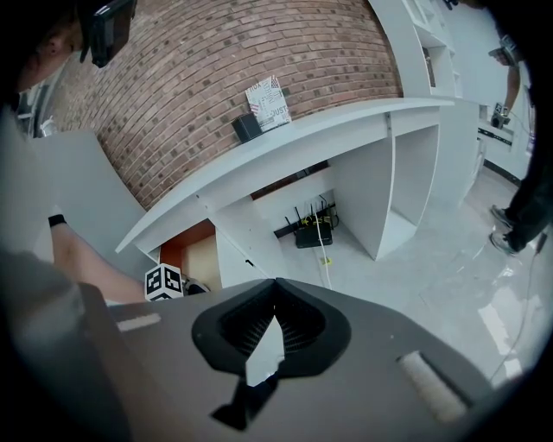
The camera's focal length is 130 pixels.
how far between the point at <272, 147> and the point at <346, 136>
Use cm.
I'd say 19.9 cm.
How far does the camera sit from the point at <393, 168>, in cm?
30.1 cm.
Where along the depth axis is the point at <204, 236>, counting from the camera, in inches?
Its depth is about 18.2 in.
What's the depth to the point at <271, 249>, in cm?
That's 70.6 cm.
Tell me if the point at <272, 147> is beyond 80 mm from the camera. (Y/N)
Y
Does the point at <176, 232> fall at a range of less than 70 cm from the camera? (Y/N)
Y
